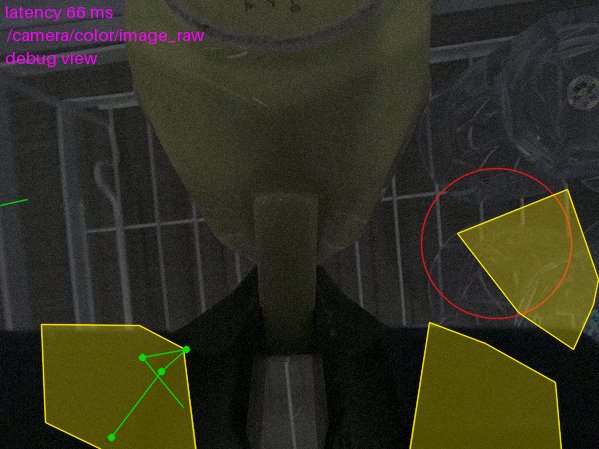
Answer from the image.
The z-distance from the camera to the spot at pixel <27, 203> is 29.7 cm.
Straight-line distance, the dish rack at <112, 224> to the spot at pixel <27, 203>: 7.4 cm.
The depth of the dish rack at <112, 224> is 29.4 cm.
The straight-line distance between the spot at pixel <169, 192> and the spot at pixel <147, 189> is 1.9 cm.
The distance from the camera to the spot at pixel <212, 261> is 28.9 cm.
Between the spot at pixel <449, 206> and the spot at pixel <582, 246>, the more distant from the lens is the spot at pixel <449, 206>.
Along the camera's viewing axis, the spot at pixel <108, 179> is 29.2 cm out.
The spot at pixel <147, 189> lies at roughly 29.0 cm from the camera.
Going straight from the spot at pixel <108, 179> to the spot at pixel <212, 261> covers 10.7 cm.
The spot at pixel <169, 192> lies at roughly 28.9 cm from the camera.
